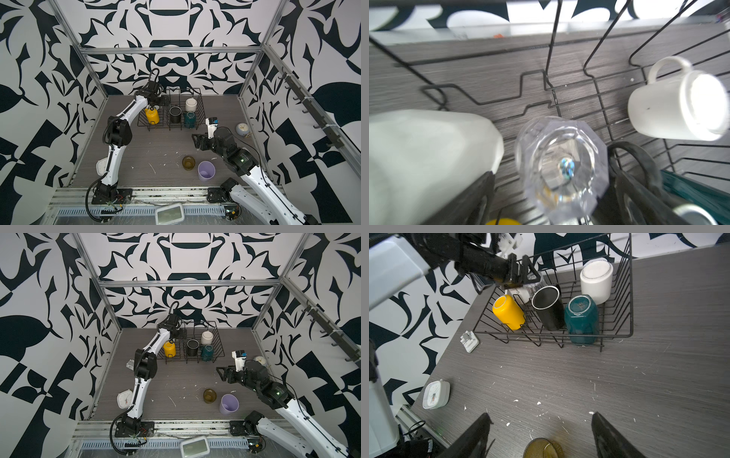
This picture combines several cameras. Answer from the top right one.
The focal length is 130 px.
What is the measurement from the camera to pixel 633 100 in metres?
0.207

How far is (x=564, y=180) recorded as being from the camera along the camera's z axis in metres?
0.091

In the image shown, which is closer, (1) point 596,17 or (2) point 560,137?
(2) point 560,137

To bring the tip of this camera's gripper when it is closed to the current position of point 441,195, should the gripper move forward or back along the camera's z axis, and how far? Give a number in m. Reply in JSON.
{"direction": "back", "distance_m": 0.033}

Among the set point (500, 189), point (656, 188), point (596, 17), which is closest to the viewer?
point (656, 188)

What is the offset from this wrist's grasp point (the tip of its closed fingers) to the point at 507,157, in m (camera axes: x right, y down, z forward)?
(-0.067, 0.017, 0.087)

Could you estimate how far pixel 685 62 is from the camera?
0.559ft

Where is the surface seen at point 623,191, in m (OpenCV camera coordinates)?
(0.043, 0.049, 0.078)

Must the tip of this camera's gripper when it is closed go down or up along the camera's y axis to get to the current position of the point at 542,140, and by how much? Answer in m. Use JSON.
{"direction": "up", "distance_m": 0.029}

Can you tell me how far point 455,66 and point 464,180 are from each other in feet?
0.571

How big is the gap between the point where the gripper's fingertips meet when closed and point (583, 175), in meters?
0.023

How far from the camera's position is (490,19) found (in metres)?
0.213

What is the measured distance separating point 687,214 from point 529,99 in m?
0.200

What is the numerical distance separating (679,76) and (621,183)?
164mm

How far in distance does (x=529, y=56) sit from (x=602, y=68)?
13.9 centimetres

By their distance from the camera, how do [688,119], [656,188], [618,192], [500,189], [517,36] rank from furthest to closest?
[517,36], [500,189], [688,119], [656,188], [618,192]

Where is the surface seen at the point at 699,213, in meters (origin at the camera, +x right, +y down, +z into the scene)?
(0.121, 0.083, 0.105)

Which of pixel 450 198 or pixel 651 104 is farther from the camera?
pixel 651 104

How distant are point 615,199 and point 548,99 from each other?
15.2 centimetres

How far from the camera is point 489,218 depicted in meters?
0.166

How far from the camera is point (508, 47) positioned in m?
0.207

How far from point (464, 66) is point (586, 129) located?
0.642ft

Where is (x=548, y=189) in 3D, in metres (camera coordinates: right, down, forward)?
(-0.004, 0.053, 0.088)

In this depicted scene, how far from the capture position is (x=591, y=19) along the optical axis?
0.887 ft

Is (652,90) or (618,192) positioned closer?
(618,192)

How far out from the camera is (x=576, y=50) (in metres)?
0.235

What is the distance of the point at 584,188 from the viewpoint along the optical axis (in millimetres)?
94
